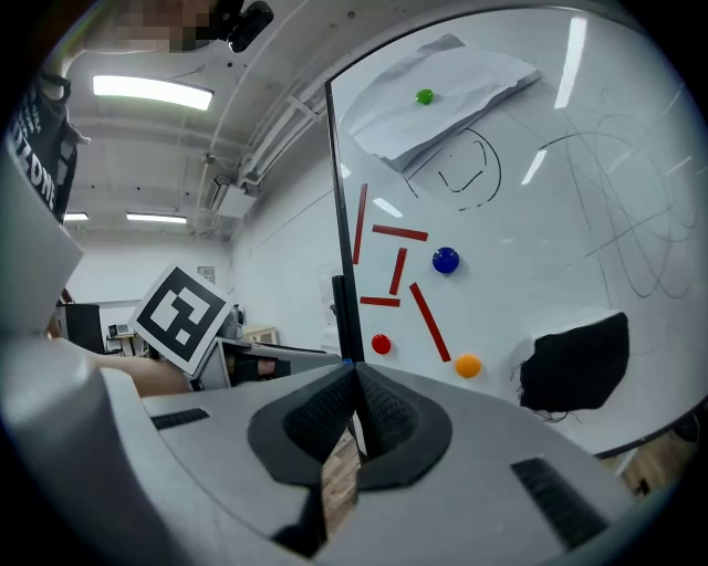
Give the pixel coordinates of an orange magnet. (468, 364)
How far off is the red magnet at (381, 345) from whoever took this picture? 226 millimeters.
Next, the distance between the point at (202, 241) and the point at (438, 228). 5215 millimeters.
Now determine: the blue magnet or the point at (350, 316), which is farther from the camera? The point at (350, 316).
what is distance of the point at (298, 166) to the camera 1905 millimeters.
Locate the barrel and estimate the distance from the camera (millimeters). Not in the image.
